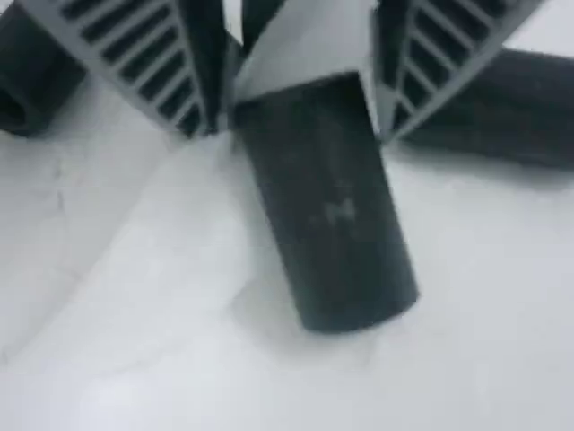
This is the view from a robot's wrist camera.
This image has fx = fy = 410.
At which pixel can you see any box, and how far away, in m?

box not visible

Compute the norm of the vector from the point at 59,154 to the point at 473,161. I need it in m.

about 0.147 m

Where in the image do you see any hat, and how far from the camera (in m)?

hat not visible

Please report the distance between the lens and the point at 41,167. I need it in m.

about 0.150 m

